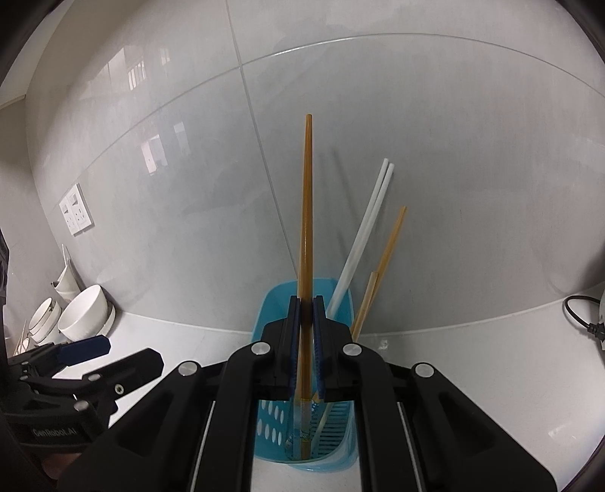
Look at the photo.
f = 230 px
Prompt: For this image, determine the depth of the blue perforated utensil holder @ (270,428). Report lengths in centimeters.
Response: around 15.7 cm

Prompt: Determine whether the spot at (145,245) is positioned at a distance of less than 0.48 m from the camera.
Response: yes

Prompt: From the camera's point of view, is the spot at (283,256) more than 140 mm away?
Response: yes

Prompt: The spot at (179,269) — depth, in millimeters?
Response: around 298 mm

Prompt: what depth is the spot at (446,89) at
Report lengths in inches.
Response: around 5.2 in

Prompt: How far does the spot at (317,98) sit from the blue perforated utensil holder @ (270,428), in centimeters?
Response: around 28.1 cm

